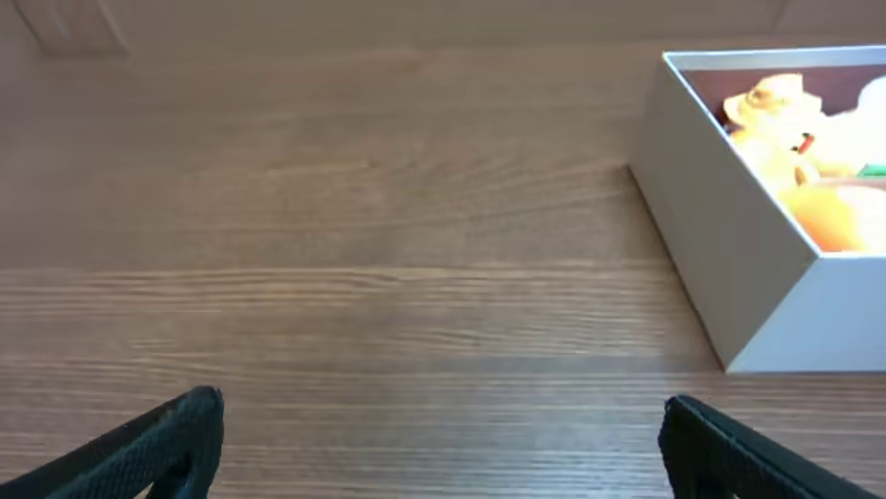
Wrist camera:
right shift needed to reach the orange toy @ 838,212? True or false? true
Forward distance along the gripper's axis, fingertips to the orange toy @ 838,212? (in cm) 14.2
